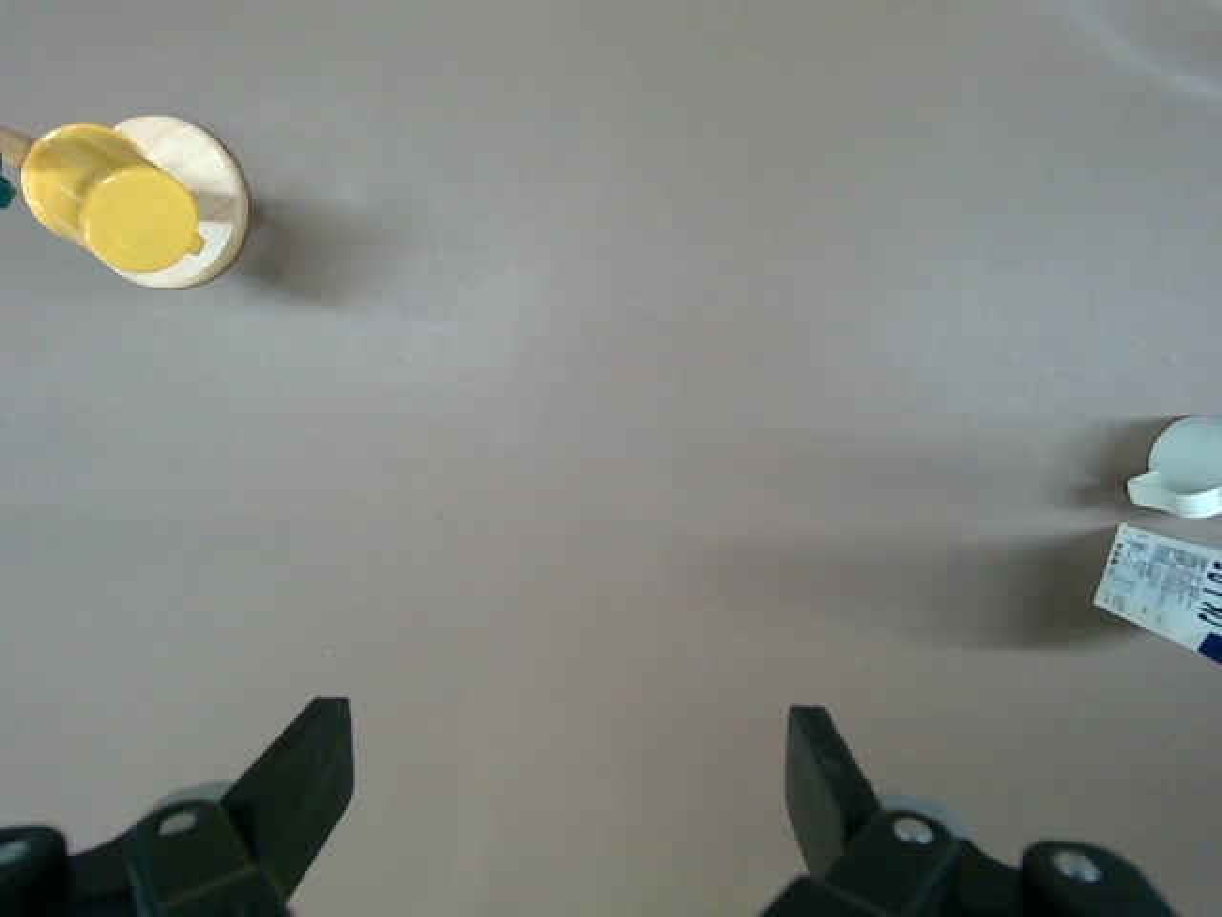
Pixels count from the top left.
> Would the test x > width / 2 evaluate to true for the yellow cup?
No
> Would denying that the milk is to the left of the yellow cup be a mistake?
No
> For the shortest reach from an image edge to the milk, should the arm enter from the right or left edge?
Right
